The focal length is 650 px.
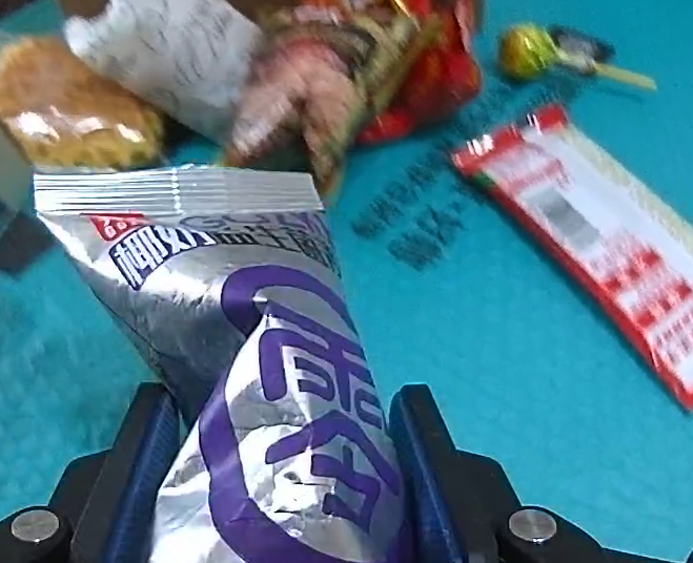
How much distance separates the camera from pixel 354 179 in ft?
0.834

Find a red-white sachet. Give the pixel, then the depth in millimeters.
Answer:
[615, 258], 210 millimeters

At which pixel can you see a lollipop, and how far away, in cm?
(529, 48), 27.2 cm

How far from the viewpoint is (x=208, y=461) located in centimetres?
8.3

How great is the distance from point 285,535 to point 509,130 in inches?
8.56

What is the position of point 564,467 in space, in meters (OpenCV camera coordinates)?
(0.064, 0.055, 0.177)

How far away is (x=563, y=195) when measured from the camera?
22.9 centimetres

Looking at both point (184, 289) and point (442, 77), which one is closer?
point (184, 289)

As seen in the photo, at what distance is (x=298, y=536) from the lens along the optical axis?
0.247ft

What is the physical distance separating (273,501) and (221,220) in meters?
0.051

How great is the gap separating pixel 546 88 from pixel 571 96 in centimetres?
1.3

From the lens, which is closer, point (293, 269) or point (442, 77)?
point (293, 269)

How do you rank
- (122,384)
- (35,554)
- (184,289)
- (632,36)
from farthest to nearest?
(632,36) → (122,384) → (184,289) → (35,554)

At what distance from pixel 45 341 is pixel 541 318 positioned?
6.80 inches

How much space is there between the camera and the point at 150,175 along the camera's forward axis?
0.115 m

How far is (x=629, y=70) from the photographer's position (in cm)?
28.9

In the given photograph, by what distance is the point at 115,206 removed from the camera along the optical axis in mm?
109

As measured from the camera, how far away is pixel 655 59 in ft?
0.968

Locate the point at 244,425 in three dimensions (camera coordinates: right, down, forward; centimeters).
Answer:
(-1.3, 2.0, 8.5)
